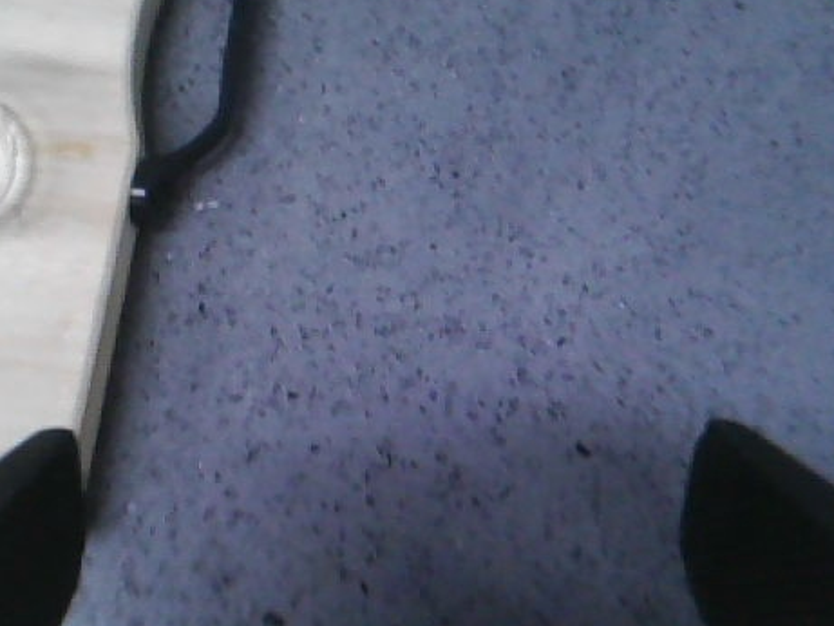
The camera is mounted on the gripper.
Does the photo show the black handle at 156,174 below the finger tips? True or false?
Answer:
False.
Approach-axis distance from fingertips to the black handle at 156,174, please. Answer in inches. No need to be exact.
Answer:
Roughly 4 inches ahead of the tips.
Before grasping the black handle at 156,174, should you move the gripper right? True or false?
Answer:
false
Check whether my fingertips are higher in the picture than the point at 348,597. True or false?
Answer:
True.
